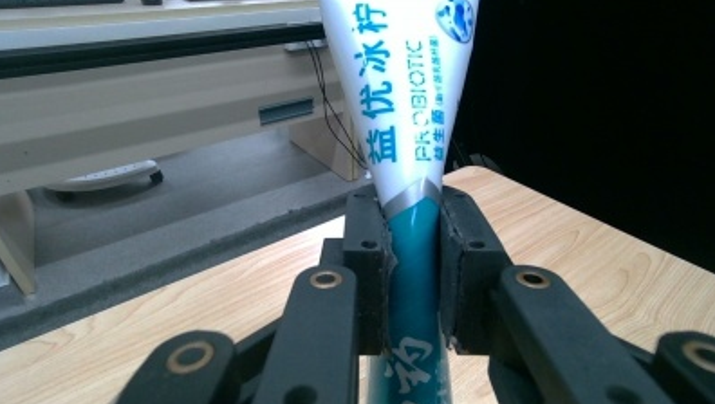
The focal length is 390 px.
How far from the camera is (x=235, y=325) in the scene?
0.323 m

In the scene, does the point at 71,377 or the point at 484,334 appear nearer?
the point at 484,334

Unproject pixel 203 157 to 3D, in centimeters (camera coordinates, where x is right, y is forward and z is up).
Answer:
(-76.3, 195.4, 22.0)

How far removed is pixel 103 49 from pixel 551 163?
1030 mm

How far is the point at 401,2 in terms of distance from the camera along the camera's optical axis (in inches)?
3.37

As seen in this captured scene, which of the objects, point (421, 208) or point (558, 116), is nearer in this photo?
point (421, 208)

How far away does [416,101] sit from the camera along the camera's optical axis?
8.8 centimetres

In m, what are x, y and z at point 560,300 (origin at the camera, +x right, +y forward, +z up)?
(0.034, 0.065, -0.017)

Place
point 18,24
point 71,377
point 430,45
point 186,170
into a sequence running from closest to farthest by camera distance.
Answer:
point 430,45 → point 71,377 → point 18,24 → point 186,170

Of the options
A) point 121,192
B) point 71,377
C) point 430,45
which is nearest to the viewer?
point 430,45

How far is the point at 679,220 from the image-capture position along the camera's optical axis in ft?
2.471

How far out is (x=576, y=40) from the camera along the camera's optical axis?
812 millimetres

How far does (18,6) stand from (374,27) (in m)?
1.472

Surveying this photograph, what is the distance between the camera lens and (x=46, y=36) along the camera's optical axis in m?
0.845

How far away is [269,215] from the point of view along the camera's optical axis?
1517 mm

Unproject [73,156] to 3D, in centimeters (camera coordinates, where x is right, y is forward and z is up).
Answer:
(-80.0, 111.3, 13.0)

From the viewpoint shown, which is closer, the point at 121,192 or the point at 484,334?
the point at 484,334

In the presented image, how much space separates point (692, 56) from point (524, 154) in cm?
41.6

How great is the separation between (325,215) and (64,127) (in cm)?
84.7

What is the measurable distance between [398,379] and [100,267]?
4.779ft

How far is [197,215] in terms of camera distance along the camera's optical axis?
1.522 metres

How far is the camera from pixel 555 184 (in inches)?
38.43

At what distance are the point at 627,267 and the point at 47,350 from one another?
0.505 m
